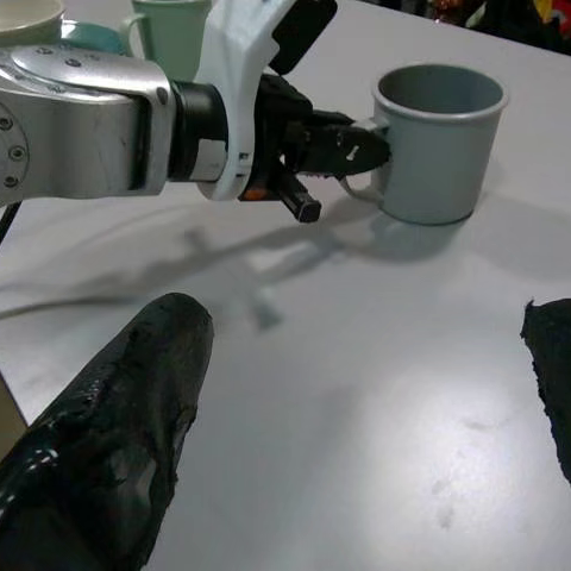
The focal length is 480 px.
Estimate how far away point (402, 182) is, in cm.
32.4
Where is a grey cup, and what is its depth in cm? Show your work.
Pixel: (438, 159)
Opposite edges: (399, 219), (452, 67)
Apparent size = sqrt((452 - 399)^2 + (219 - 67)^2) = 161 px
Physical size: about 11.1 cm
Depth = focal length * physical size / apparent size = 480 * 11.1 / 161 = 33.1 cm
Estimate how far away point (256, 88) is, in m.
0.223
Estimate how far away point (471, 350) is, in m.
0.267
